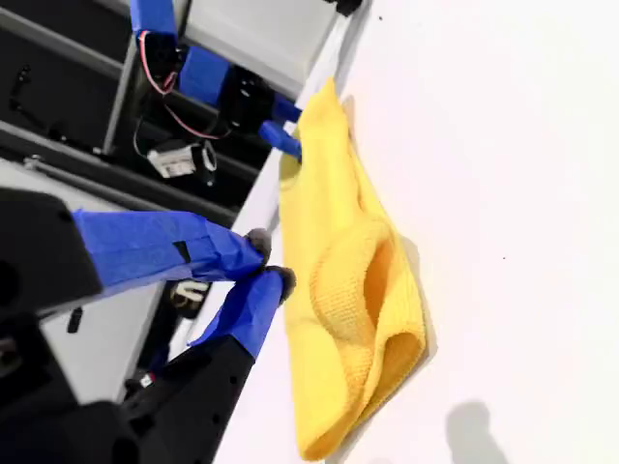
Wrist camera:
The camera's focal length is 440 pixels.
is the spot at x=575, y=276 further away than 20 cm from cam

No

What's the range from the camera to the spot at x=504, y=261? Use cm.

About 16.1 cm

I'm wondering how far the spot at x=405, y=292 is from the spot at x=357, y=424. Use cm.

About 6.7 cm

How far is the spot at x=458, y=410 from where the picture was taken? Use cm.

About 15.5 cm

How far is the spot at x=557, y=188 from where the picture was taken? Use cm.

About 15.1 cm

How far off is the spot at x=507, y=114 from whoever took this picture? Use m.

About 0.192 m

